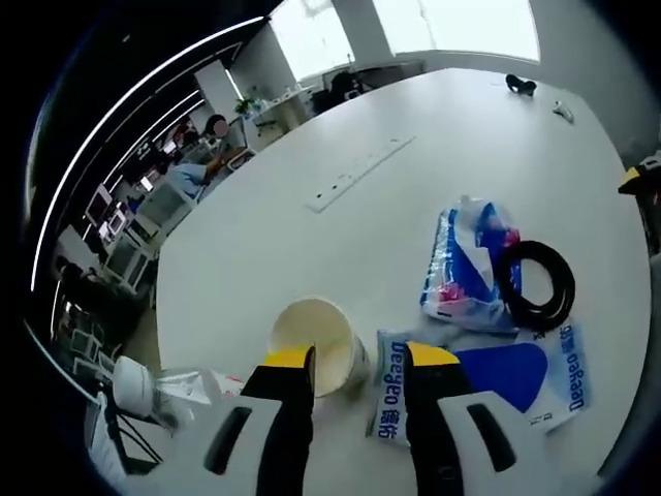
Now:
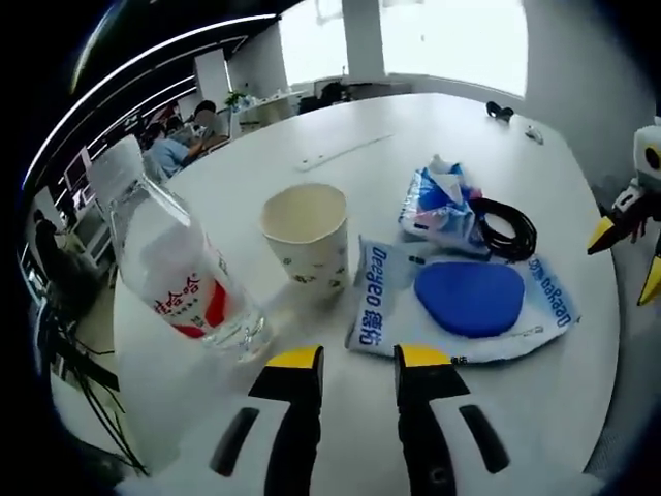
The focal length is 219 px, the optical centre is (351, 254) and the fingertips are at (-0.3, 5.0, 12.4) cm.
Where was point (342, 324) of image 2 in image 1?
[362, 419]
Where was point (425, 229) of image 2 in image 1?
[448, 316]
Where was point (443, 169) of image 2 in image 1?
[473, 216]
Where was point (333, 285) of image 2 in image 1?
[351, 379]
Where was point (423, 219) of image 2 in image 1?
[447, 306]
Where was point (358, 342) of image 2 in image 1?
[377, 436]
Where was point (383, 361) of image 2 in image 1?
[398, 451]
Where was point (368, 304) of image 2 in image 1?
[386, 404]
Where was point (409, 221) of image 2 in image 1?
[431, 309]
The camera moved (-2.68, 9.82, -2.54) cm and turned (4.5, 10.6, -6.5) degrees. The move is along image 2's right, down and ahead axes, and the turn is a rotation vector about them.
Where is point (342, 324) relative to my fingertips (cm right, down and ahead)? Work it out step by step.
Same point in image 1: (362, 419)
Lens distortion: too large to triangulate
Estimated depth ≈ 17.4 cm
Right of the camera ≈ -0.8 cm
Down from the camera ≈ 5.8 cm
Offset = (right, down, depth) − fingertips = (-0.8, 5.8, 17.4) − (-0.3, 5.0, 12.4) = (-0.5, 0.8, 5.0) cm
Would closing now pinch that exact spot? no
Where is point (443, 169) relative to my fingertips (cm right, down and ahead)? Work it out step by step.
Same point in image 1: (473, 216)
Lens distortion: too large to triangulate
Estimated depth ≈ 25.3 cm
Right of the camera ≈ 12.0 cm
Down from the camera ≈ -11.1 cm
Offset = (right, down, depth) − fingertips = (12.0, -11.1, 25.3) − (-0.3, 5.0, 12.4) = (12.3, -16.1, 12.9) cm
Would closing now pinch that exact spot? no
